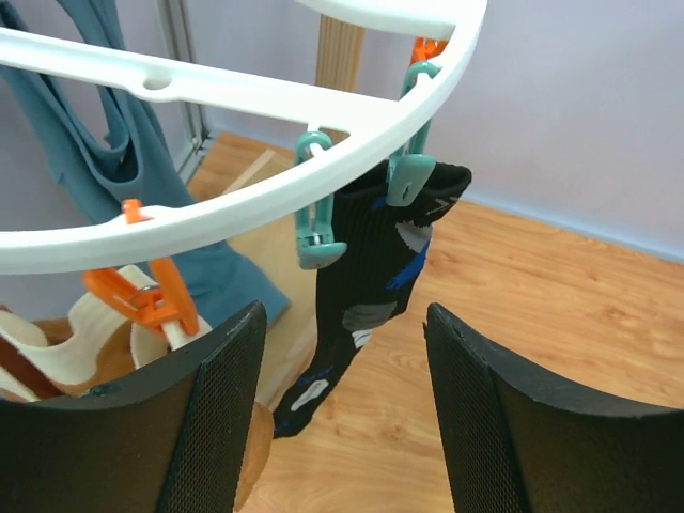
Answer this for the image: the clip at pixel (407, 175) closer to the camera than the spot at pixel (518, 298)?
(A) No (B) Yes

B

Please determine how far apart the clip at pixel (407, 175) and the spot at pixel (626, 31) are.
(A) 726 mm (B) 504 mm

B

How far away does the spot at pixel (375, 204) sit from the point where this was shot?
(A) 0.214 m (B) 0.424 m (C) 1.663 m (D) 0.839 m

A

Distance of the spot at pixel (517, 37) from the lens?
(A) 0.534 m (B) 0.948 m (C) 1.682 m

A

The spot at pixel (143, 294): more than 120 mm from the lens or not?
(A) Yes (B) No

A

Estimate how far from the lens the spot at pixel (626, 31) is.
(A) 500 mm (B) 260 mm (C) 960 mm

A

